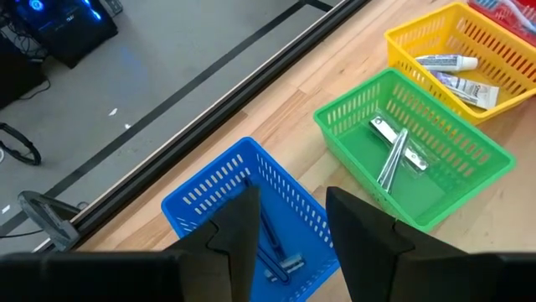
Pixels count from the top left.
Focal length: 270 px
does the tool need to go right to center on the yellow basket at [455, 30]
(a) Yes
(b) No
a
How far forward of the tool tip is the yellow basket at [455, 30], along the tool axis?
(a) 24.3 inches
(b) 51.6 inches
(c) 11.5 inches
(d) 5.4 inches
c
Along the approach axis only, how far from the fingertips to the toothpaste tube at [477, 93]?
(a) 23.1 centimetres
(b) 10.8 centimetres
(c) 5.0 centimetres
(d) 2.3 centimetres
a
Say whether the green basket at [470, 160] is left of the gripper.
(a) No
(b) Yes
a
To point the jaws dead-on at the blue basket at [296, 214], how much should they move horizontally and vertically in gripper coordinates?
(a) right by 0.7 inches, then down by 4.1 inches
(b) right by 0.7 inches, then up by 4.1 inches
a
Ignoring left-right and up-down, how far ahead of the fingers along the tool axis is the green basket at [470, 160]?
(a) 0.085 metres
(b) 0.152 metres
b
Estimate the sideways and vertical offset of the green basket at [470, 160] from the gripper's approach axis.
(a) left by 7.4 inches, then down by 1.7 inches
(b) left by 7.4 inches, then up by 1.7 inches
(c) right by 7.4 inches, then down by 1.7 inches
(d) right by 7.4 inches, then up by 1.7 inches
c
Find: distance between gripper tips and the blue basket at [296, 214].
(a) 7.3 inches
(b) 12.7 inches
a
